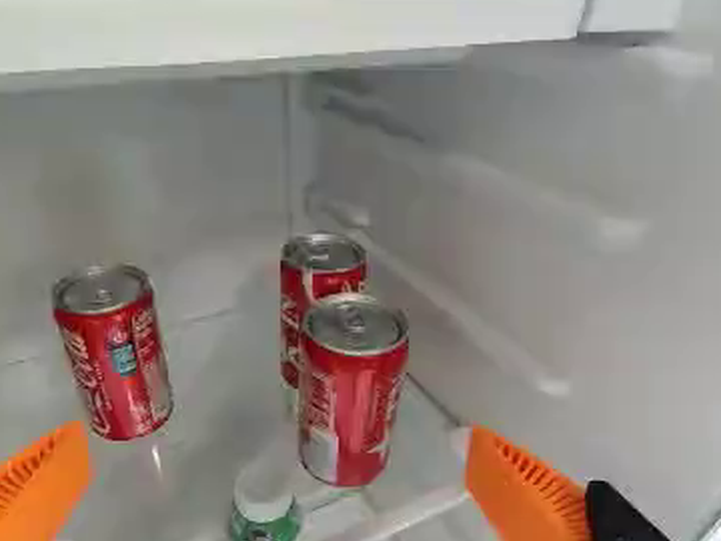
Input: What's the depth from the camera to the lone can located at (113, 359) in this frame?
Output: Approx. 0.253 m
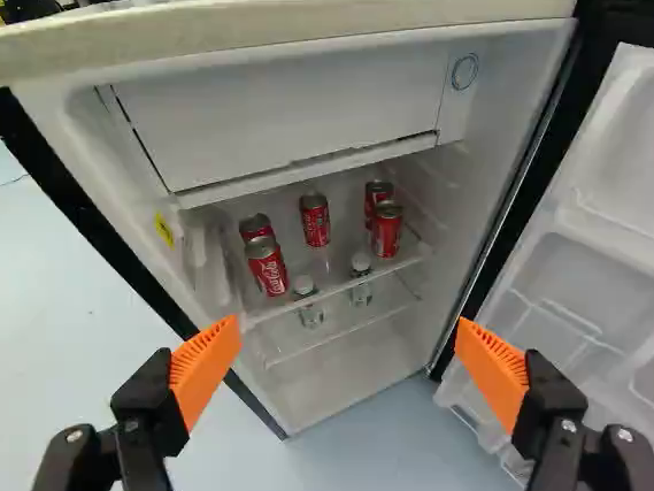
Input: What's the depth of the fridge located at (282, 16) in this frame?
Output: Approx. 0.174 m
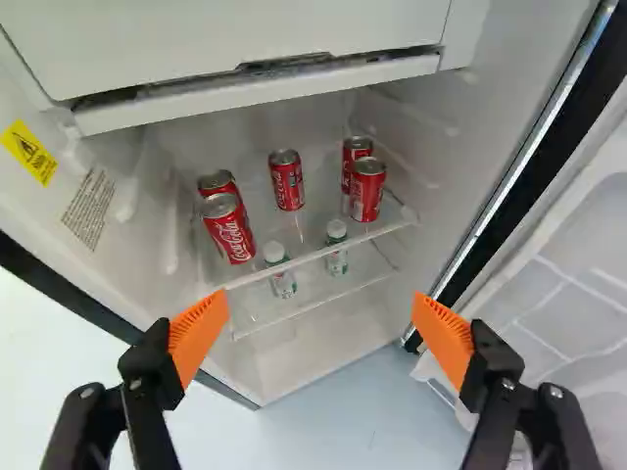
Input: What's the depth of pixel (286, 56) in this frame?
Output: Approx. 0.190 m
